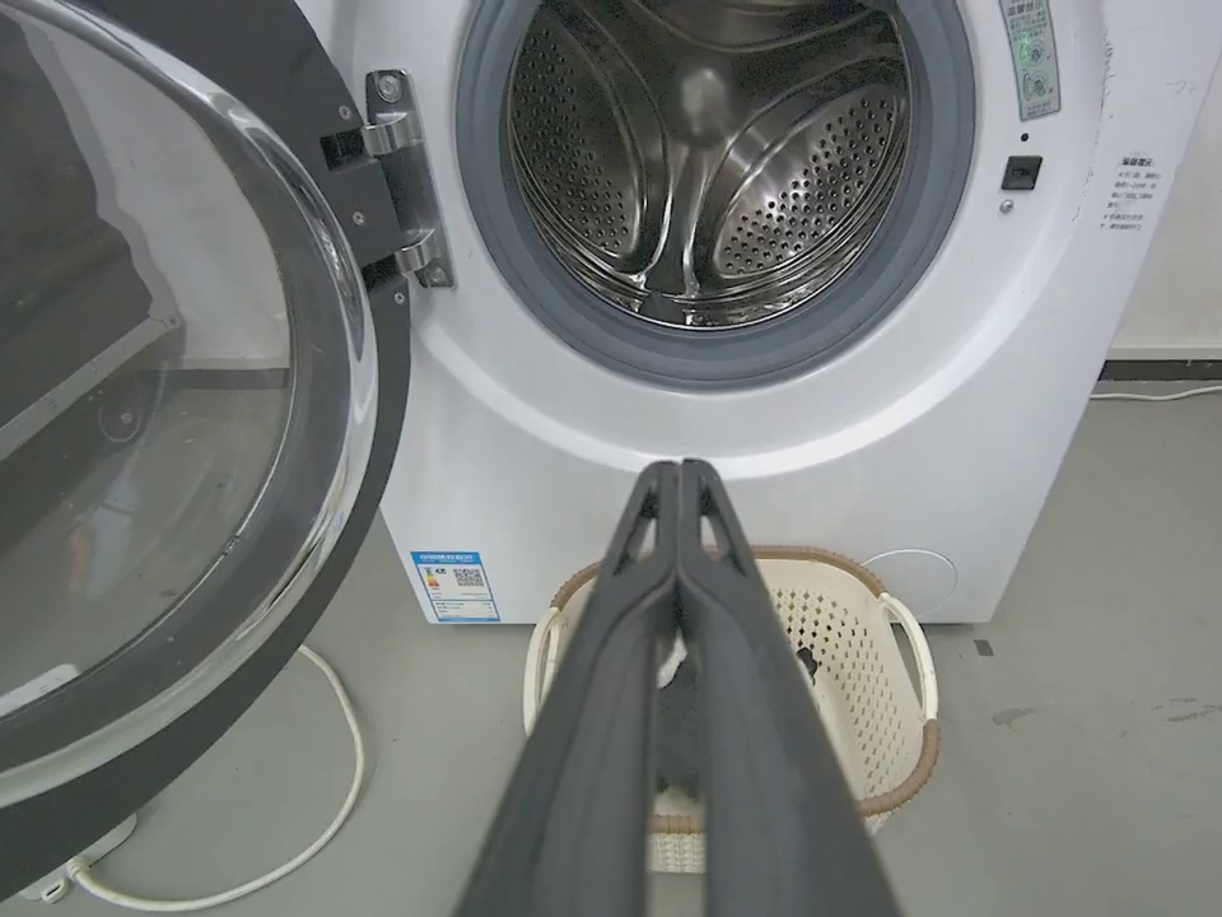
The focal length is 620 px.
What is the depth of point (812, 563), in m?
0.573
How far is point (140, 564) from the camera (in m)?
0.303
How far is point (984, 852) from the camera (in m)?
0.506
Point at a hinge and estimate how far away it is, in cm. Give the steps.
Location: (391, 135)
Endpoints: (378, 70), (424, 285)
Span in pixels = sqrt((424 - 378)^2 + (285 - 70)^2) = 220 px
True span: about 13.8 cm
Depth = focal length * true span / span in pixels = 620 * 13.8 / 220 = 38.9 cm
